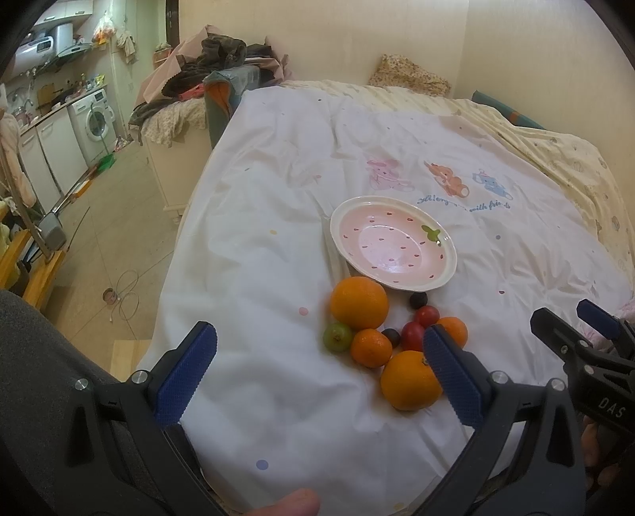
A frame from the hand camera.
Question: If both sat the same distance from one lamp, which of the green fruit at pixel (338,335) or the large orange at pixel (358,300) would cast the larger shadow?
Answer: The large orange.

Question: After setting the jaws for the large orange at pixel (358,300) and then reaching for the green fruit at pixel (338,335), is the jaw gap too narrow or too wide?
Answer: Too wide.

